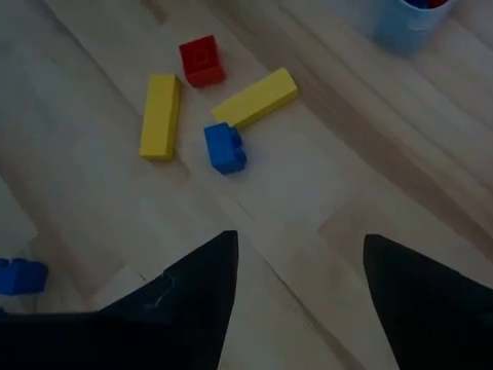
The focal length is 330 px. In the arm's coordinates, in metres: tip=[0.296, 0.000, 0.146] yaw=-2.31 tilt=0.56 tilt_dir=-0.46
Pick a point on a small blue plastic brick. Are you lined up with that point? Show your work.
Small blue plastic brick: at (227, 155)
Going straight down, the gripper lands at: (321, 244)
Error right in the picture ~ -0.068 m
Error up in the picture ~ 0.066 m
Picture right, in the arm's axes = (cos(yaw), sin(yaw)) = (cos(-2.31), sin(-2.31)) = (-0.674, -0.739)
Picture up, in the arm's axes = (-sin(yaw), cos(yaw)) = (0.739, -0.674)
Move = error right * picture right + error up * picture up = -0.068 * (-0.674, -0.739) + 0.066 * (0.739, -0.674) = (0.095, 0.006) m
Goal = tip + move = (0.296, 0.000) + (0.095, 0.006) = (0.391, 0.006) m
Length of the move = sqrt(0.095**2 + 0.006**2) = 0.095 m
Lined up (within 0.02 m)? 0.095 >= 0.02, so no
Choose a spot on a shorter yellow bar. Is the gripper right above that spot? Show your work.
Shorter yellow bar: at (163, 88)
Going straight down, the gripper lands at: (321, 244)
Error right in the picture ~ -0.133 m
Error up in the picture ~ 0.132 m
Picture right, in the arm's axes = (cos(yaw), sin(yaw)) = (cos(-2.31), sin(-2.31)) = (-0.674, -0.739)
Picture up, in the arm's axes = (-sin(yaw), cos(yaw)) = (0.739, -0.674)
Move = error right * picture right + error up * picture up = -0.133 * (-0.674, -0.739) + 0.132 * (0.739, -0.674) = (0.187, 0.009) m
Goal = tip + move = (0.296, 0.000) + (0.187, 0.009) = (0.483, 0.009) m
Length of the move = sqrt(0.187**2 + 0.009**2) = 0.187 m
Lined up (within 0.02 m)? 0.187 >= 0.02, so no
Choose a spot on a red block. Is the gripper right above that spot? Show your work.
Red block: at (200, 58)
Going straight down, the gripper lands at: (321, 244)
Error right in the picture ~ -0.100 m
Error up in the picture ~ 0.157 m
Picture right, in the arm's axes = (cos(yaw), sin(yaw)) = (cos(-2.31), sin(-2.31)) = (-0.674, -0.739)
Picture up, in the arm's axes = (-sin(yaw), cos(yaw)) = (0.739, -0.674)
Move = error right * picture right + error up * picture up = -0.100 * (-0.674, -0.739) + 0.157 * (0.739, -0.674) = (0.183, -0.032) m
Goal = tip + move = (0.296, 0.000) + (0.183, -0.032) = (0.479, -0.032) m
Length of the move = sqrt(0.183**2 + (-0.032)**2) = 0.186 m
Lined up (within 0.02 m)? 0.186 >= 0.02, so no
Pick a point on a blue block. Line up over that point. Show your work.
Blue block: at (15, 278)
Going straight down, the gripper lands at: (321, 244)
Error right in the picture ~ -0.237 m
Error up in the picture ~ -0.028 m
Picture right, in the arm's axes = (cos(yaw), sin(yaw)) = (cos(-2.31), sin(-2.31)) = (-0.674, -0.739)
Picture up, in the arm's axes = (-sin(yaw), cos(yaw)) = (0.739, -0.674)
Move = error right * picture right + error up * picture up = -0.237 * (-0.674, -0.739) + (-0.028) * (0.739, -0.674) = (0.139, 0.194) m
Goal = tip + move = (0.296, 0.000) + (0.139, 0.194) = (0.435, 0.194) m
Length of the move = sqrt(0.139**2 + 0.194**2) = 0.239 m
Lined up before the move (within 0.02 m)? 0.239 >= 0.02, so no
